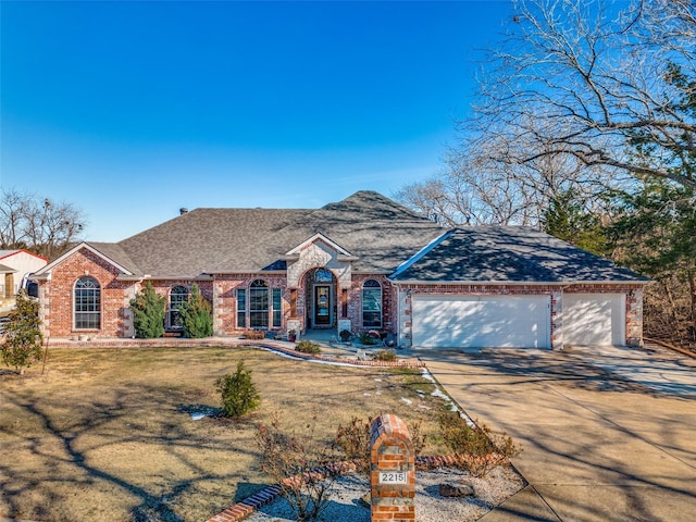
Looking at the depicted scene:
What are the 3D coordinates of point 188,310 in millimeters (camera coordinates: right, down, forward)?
(-7541, 2342, 18781)

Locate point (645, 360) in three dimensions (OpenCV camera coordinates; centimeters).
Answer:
(1106, 370, 1475)

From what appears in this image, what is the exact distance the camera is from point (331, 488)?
5.95 metres

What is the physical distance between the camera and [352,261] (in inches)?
766

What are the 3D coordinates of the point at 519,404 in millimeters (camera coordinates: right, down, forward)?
(4259, 3556, 9867)

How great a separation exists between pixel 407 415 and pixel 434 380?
128 inches

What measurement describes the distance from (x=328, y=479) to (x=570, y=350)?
1373 cm

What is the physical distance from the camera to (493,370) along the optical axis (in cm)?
1316

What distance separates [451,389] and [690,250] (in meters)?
11.8

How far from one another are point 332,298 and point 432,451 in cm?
1454

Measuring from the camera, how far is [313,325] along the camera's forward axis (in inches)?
846

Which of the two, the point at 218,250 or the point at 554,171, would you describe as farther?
the point at 554,171

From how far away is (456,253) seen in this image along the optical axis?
1823 cm

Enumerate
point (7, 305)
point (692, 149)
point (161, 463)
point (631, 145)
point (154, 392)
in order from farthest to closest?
point (7, 305) > point (631, 145) > point (692, 149) > point (154, 392) > point (161, 463)

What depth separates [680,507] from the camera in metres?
5.53

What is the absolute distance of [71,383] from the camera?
461 inches

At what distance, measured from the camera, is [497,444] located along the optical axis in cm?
712

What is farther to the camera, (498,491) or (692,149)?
(692,149)

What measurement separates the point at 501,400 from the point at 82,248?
759 inches

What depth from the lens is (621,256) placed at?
72.8 ft

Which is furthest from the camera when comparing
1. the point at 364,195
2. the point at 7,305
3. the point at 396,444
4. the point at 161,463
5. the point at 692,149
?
the point at 7,305

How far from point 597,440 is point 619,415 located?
77.3 inches

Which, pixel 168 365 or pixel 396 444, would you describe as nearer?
pixel 396 444
